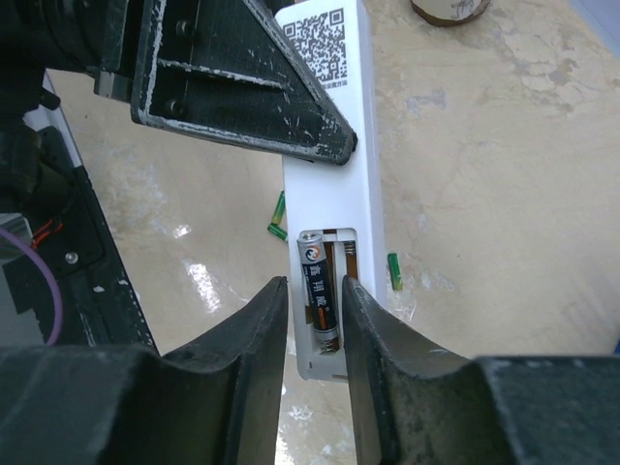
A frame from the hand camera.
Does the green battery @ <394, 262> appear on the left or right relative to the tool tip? right
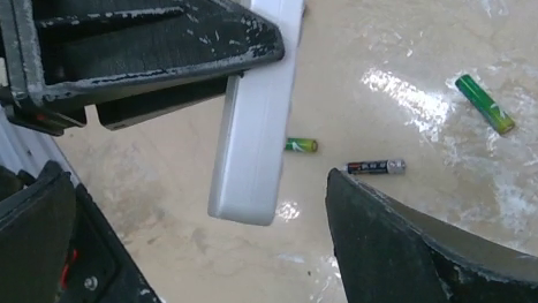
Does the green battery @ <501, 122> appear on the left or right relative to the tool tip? right
